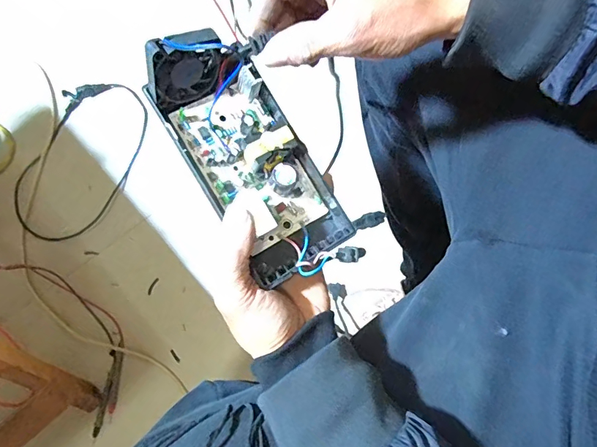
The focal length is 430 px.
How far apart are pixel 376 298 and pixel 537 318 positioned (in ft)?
1.33

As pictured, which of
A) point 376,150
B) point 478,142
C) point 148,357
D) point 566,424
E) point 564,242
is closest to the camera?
point 566,424

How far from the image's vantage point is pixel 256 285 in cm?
28.9

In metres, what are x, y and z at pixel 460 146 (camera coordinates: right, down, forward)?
(0.168, -0.080, 0.442)

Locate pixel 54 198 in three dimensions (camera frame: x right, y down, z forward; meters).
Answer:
(-0.497, -0.051, 0.867)

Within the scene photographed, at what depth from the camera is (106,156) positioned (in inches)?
34.54

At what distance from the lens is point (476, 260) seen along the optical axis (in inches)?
15.14

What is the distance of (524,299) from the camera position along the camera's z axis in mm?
350

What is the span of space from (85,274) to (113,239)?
3.26 inches

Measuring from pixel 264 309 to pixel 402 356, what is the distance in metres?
0.15

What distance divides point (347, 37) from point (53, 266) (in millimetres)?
772

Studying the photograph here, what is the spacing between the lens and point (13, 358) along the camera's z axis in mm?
634

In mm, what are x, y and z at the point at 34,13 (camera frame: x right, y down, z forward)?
(-602, -479, 968)

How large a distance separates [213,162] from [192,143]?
0.070 feet

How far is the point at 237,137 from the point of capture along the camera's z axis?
0.32 metres

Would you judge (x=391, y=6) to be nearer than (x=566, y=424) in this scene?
Yes

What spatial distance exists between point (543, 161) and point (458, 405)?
233 millimetres

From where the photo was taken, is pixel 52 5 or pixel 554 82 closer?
pixel 554 82

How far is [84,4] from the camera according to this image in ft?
3.15

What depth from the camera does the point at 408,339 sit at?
368mm

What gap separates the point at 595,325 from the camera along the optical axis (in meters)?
0.32

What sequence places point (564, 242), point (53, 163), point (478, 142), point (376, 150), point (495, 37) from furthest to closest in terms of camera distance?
1. point (53, 163)
2. point (376, 150)
3. point (478, 142)
4. point (564, 242)
5. point (495, 37)
